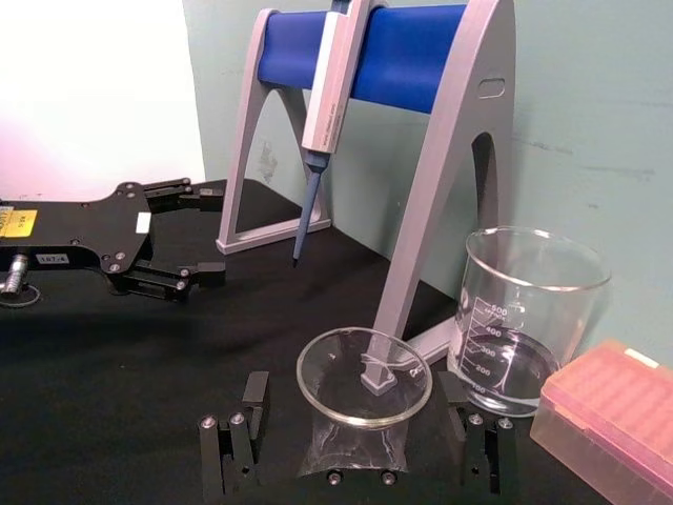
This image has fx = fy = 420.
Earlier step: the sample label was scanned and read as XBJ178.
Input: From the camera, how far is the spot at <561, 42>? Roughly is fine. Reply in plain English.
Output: Along the camera's viewing axis, the spot at <561, 42> is 12 inches out.
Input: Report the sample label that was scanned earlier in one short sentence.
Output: The scanned sample label was XBJ178.
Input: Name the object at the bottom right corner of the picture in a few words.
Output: A pink pipette tip box
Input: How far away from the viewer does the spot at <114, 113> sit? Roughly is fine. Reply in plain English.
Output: In camera coordinates, the spot at <114, 113> has a depth of 34 inches.
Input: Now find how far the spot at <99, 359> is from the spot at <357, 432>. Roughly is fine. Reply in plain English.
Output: Straight-line distance, the spot at <357, 432> to the spot at <99, 359>: 12 inches.
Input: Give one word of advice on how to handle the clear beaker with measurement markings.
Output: Carefully
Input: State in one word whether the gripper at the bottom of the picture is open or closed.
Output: Open
